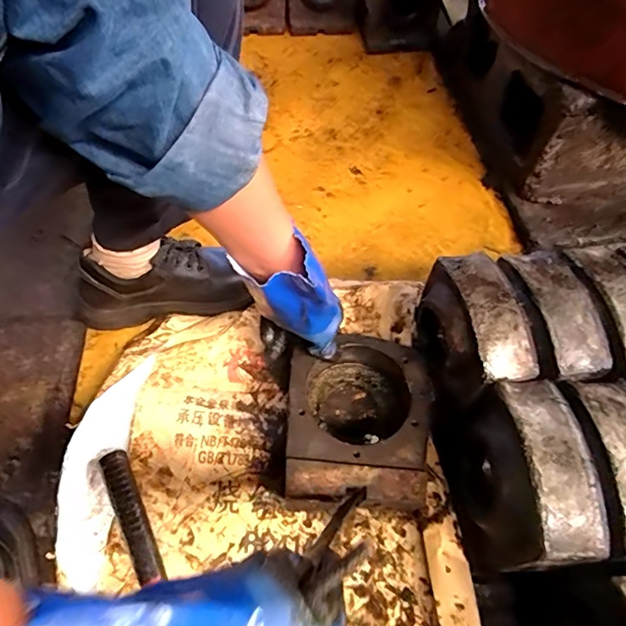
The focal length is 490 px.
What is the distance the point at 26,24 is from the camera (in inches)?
9.66

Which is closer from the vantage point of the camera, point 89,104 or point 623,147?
point 89,104

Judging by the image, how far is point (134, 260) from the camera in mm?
591

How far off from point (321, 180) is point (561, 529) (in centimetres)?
64.6

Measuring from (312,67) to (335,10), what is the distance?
175mm

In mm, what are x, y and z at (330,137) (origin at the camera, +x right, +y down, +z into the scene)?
(32, -326, 908)

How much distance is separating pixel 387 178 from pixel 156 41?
0.637m

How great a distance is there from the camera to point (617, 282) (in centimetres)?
52.1

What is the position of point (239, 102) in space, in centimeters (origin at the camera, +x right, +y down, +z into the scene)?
(-4.9, -14.1, 32.8)

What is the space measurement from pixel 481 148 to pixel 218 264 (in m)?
0.553

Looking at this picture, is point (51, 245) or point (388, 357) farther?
point (51, 245)

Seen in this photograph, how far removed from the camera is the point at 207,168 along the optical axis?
1.102 ft

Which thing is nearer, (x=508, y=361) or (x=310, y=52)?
(x=508, y=361)

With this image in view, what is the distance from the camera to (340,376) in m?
0.625

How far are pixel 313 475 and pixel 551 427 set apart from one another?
23.0 cm

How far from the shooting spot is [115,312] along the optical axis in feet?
2.111

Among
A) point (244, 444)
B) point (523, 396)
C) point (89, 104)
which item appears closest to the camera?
point (89, 104)

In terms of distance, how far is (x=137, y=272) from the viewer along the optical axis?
0.607m

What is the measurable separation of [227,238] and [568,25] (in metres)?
0.603

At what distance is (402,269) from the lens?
2.500ft

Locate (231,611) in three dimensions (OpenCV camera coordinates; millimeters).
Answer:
(-43, 157, 259)

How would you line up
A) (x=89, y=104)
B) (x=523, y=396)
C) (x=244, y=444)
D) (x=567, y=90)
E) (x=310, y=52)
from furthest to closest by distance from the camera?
(x=310, y=52)
(x=567, y=90)
(x=244, y=444)
(x=523, y=396)
(x=89, y=104)

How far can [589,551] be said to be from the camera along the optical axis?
39.7cm
